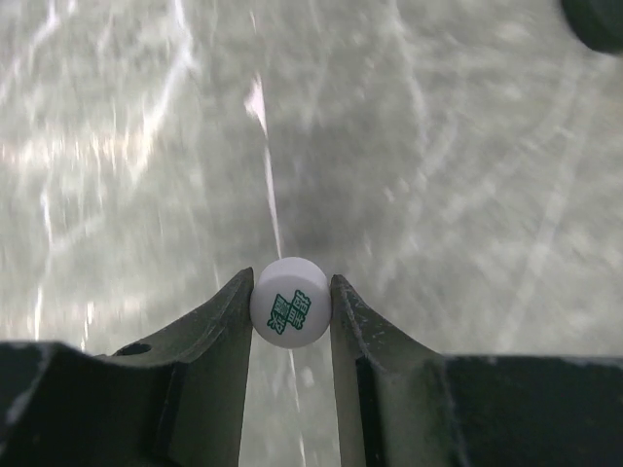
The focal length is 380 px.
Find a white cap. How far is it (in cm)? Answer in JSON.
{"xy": [290, 297], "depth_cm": 12.9}
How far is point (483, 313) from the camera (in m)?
0.261
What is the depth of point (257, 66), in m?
0.192
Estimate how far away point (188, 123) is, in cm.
18.9
